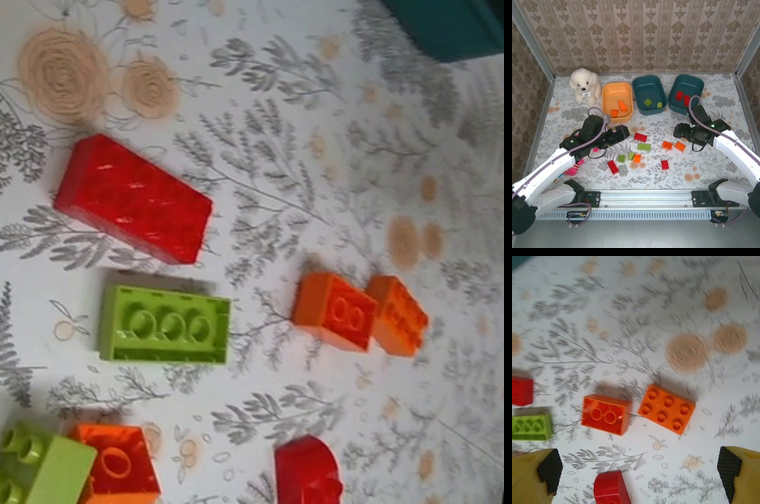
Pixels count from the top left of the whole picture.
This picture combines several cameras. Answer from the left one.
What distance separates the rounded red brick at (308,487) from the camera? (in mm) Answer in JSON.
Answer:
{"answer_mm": 313}
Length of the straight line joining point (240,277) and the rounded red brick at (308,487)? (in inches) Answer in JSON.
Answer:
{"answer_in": 4.6}
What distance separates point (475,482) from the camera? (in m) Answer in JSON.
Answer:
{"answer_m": 0.485}
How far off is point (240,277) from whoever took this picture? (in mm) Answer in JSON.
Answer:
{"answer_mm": 309}
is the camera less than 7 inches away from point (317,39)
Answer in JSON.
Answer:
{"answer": false}
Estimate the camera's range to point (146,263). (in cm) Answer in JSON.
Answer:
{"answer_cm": 26.8}
